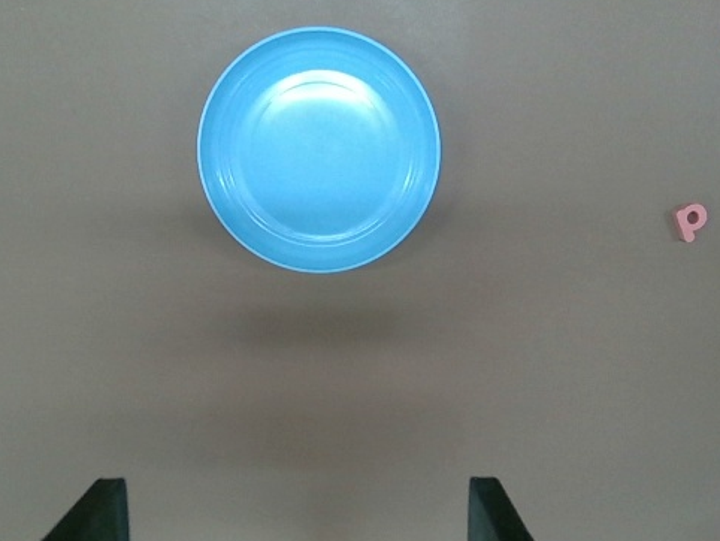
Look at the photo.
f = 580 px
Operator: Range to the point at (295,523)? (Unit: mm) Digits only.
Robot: 596
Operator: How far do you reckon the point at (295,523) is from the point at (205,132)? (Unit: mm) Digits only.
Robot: 401
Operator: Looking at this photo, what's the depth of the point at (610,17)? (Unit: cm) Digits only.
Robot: 47.5
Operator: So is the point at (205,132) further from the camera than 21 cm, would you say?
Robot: Yes
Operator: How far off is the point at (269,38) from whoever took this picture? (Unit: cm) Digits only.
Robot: 44.8
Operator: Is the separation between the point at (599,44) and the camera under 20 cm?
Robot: No
